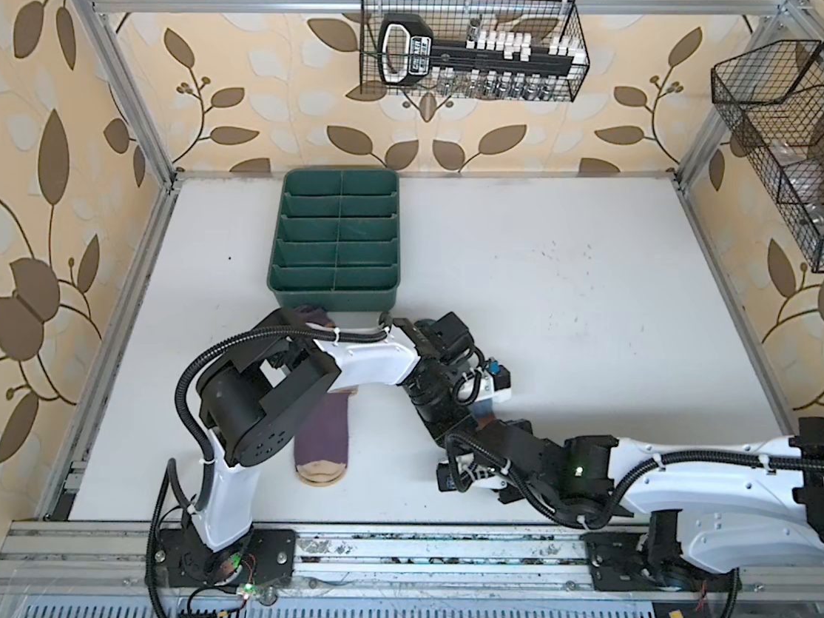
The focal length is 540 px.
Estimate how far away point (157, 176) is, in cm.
123.5
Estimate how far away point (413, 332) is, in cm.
71.0
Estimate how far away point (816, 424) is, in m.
0.47
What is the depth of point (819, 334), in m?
0.88
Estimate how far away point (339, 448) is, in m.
0.85
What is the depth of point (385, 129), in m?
1.17
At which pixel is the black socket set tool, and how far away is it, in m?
(409, 53), 0.852 m
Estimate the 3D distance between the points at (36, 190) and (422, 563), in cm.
79.5
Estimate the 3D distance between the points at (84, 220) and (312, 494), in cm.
61.4
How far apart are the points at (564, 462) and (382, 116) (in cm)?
74.5
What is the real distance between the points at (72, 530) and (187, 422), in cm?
47.0
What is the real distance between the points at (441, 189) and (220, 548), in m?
0.82
